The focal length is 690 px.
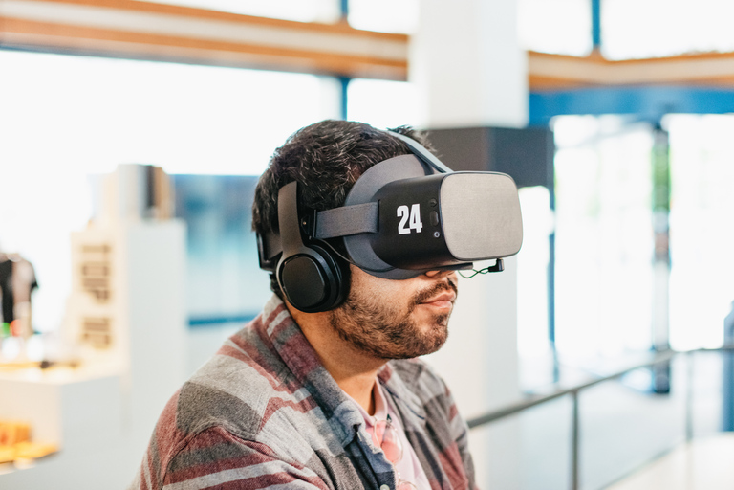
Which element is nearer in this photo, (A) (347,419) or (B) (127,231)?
(A) (347,419)

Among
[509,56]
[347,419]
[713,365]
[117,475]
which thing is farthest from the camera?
[713,365]

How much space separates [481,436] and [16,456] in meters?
2.18

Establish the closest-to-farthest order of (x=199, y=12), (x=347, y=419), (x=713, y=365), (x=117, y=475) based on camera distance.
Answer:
(x=347, y=419), (x=117, y=475), (x=199, y=12), (x=713, y=365)

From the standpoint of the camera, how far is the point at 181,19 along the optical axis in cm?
459

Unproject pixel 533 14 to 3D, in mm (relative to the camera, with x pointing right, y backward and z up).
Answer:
(1210, -5039, 1668)

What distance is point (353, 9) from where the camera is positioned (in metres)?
5.12

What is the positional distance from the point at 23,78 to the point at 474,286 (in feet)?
10.5

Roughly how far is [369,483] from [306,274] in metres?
0.31

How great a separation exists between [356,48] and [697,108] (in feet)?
7.88

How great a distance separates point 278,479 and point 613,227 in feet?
17.4

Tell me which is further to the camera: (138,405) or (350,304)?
(138,405)

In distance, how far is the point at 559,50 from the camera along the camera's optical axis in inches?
198

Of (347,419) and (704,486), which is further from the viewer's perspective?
(704,486)

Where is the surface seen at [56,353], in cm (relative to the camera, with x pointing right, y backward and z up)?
(-166, -371, -58)

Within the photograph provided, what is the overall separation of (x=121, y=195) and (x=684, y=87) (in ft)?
11.9

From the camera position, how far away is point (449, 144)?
1508 mm

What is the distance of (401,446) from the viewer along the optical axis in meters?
1.12

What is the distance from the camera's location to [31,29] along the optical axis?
4.19 metres

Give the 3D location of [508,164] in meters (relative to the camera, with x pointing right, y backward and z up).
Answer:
(0.30, -1.46, 0.17)

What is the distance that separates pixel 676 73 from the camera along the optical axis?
14.9 ft

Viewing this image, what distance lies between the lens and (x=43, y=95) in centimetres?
442

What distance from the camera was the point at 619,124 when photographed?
5.40 meters
